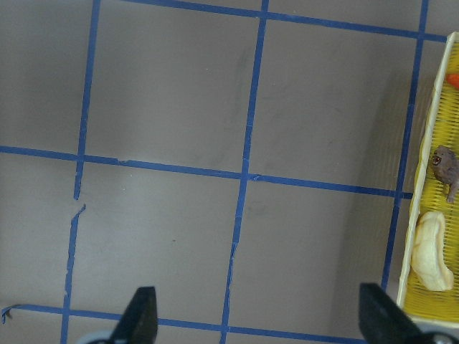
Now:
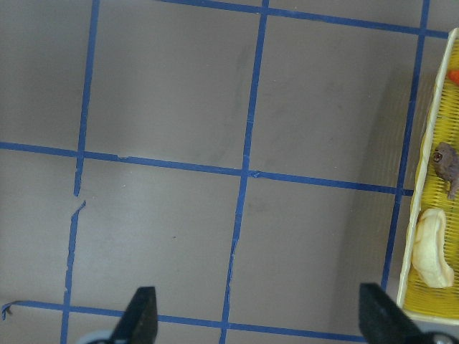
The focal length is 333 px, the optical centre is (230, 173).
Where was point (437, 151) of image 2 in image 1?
[435, 154]
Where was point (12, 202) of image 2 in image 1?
[12, 206]
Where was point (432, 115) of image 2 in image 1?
[430, 119]
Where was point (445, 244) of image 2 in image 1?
[445, 246]
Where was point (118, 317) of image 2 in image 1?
[118, 320]
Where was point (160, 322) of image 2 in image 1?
[159, 326]
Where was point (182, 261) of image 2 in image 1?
[182, 264]
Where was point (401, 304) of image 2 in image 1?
[401, 307]
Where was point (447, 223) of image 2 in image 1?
[447, 226]
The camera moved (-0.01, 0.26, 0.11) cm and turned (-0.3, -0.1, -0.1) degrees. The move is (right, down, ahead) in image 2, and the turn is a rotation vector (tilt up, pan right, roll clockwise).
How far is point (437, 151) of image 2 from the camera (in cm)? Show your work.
Same point in image 1: (435, 154)
Lens distortion: small
With the camera's turn undone = (435, 154) rotated by (0.3, 0.1, 0.1) degrees = (436, 153)
Parallax in y = 153 - 151 = 2 px, too small to triangulate
Depth by eye ≈ 46.1 cm
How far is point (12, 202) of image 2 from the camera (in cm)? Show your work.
Same point in image 1: (12, 206)
Lens distortion: small
With the camera's turn undone = (12, 206) rotated by (0.3, 0.1, 0.1) degrees = (13, 204)
Parallax in y = 204 - 202 = 2 px, too small to triangulate
Depth by eye ≈ 49.4 cm
